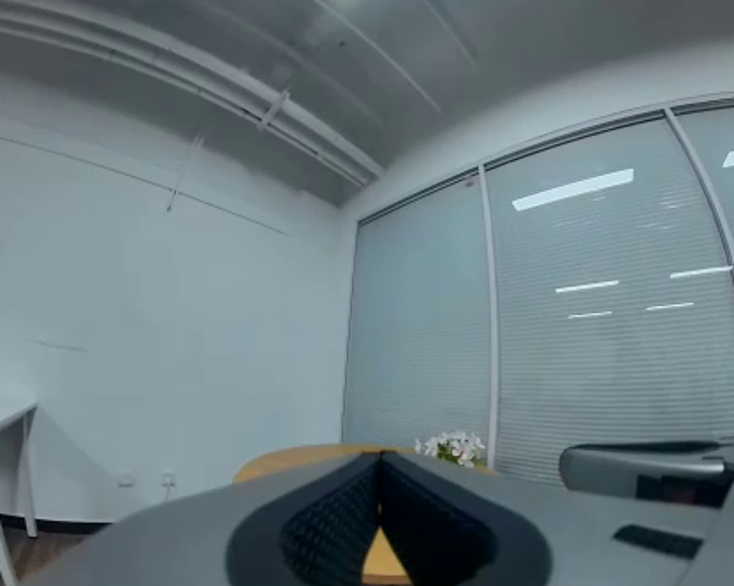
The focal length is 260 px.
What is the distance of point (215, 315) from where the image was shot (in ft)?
4.801

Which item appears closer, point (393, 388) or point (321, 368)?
point (393, 388)

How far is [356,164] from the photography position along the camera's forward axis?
2.037 metres

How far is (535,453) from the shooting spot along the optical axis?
2.852 ft

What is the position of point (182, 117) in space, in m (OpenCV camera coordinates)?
(-1.287, -1.272, 1.514)

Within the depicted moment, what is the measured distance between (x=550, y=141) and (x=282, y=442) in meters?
2.391

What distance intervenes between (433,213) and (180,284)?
1.573 m

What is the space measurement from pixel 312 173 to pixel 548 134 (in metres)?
1.797

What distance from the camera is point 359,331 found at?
70.53 inches

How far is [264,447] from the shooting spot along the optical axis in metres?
1.450

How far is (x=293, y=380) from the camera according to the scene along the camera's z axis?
1.713 m

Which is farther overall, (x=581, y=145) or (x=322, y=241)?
(x=322, y=241)

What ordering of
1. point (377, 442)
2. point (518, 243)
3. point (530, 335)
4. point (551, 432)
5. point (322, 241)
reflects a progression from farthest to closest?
1. point (322, 241)
2. point (377, 442)
3. point (518, 243)
4. point (530, 335)
5. point (551, 432)

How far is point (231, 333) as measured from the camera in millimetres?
1506

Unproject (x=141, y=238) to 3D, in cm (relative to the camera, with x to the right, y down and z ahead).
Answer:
(-126.3, -34.0, 125.0)

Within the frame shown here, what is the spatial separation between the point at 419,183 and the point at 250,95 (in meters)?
1.226

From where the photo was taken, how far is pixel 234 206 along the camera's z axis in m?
1.697

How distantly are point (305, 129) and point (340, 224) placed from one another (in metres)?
0.825

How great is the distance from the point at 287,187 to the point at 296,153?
15.10 inches

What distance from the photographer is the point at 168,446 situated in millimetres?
1095

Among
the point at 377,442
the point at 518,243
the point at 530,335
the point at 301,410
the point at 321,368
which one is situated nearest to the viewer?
the point at 530,335

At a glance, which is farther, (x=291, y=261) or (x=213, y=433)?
(x=291, y=261)

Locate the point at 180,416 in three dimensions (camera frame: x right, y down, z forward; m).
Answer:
(-1.030, 0.645, 1.185)
